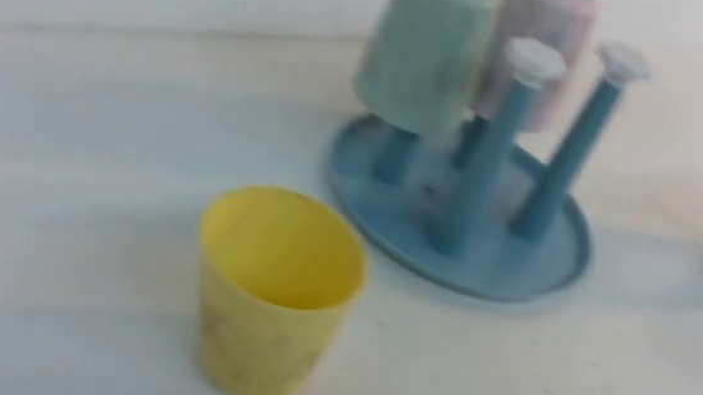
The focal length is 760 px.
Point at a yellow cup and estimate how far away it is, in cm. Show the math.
Pixel: (281, 257)
Opposite edges: (200, 292), (355, 294)
Apparent span = √((355 - 200)² + (294 - 292)²) = 155 px
Physical span ≈ 7.0 cm
Distance = focal length · physical span / apparent span = 760 · 7.0 / 155 = 34.3 cm
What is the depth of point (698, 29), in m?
0.821
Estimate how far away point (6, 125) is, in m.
0.474
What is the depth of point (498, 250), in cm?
52.1
